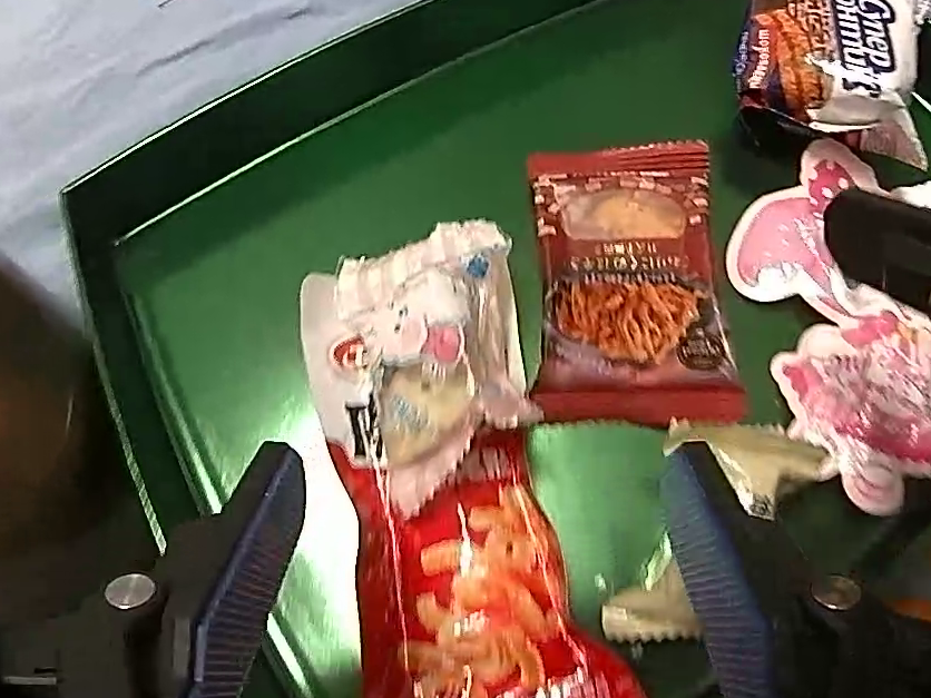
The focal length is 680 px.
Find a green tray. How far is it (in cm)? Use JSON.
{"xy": [403, 127], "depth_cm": 22.6}
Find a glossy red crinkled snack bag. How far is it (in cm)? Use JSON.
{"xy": [489, 695], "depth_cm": 13.2}
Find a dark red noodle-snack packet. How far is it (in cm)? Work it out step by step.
Location: (631, 317)
Endpoints: (543, 292), (713, 281)
Span in the image = √((713 − 543)² + (292 − 281)²) = 170 px
True span ≈ 4.7 cm
Depth = focal length × true span / span in the image = 680 × 4.7 / 170 = 18.8 cm
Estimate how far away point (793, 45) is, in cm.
19.1
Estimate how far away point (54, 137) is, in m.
0.232
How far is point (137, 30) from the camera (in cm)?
26.4
